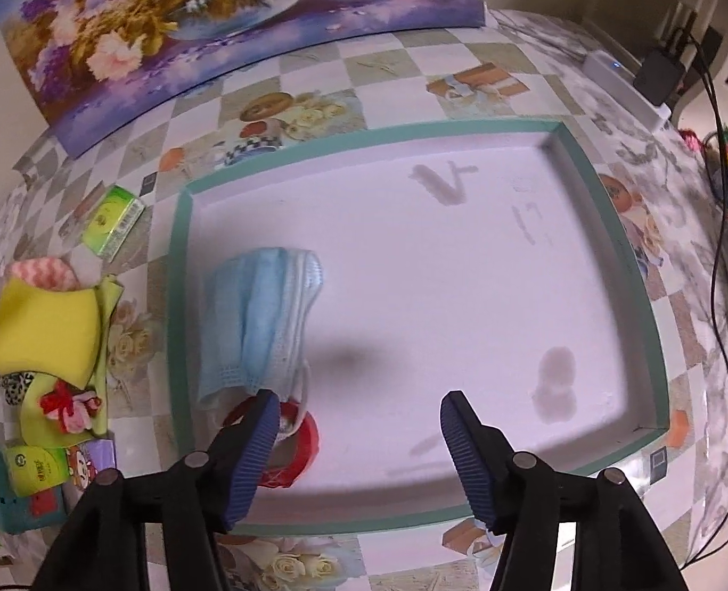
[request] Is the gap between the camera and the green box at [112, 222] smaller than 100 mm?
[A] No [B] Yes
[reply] A
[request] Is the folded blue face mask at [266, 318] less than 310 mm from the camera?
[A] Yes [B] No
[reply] A
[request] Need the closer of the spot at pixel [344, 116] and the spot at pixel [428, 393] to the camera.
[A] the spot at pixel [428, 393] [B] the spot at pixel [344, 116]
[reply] A
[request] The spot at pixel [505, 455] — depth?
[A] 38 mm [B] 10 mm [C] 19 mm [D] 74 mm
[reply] D
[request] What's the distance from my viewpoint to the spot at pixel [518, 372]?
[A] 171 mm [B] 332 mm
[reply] A
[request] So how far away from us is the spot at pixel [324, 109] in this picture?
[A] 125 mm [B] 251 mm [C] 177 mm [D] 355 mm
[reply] B
